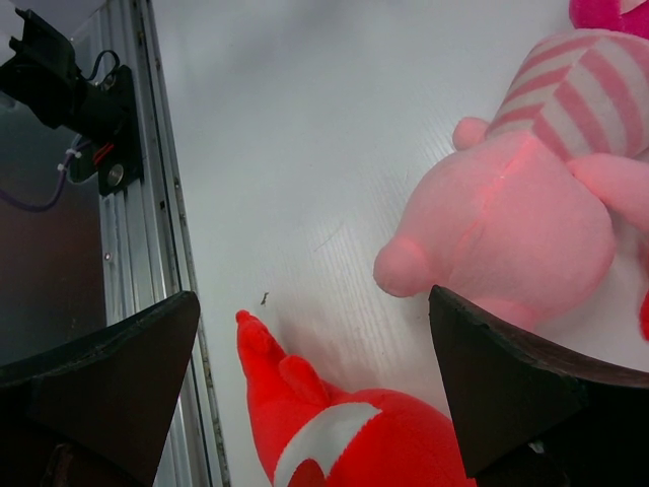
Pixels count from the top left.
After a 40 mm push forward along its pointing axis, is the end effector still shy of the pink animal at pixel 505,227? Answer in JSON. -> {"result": true}
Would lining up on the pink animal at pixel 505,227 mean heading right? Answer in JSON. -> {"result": true}
